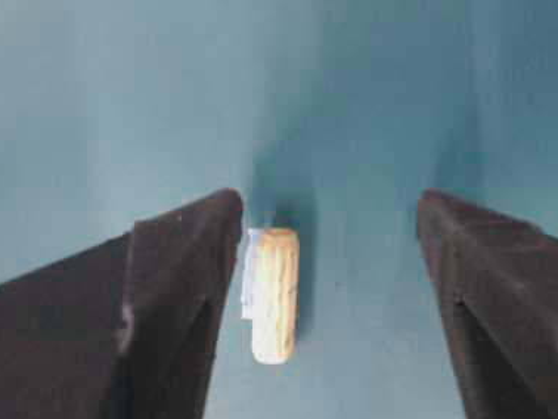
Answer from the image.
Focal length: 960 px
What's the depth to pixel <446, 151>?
Roughly 16.2 cm.

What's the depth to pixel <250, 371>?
Roughly 17.4 cm.

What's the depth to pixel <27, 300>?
Roughly 8.9 cm.

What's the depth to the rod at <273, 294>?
Roughly 16.2 cm.

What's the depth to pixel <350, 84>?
Roughly 16.1 cm.

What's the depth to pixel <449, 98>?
Roughly 16.0 cm.

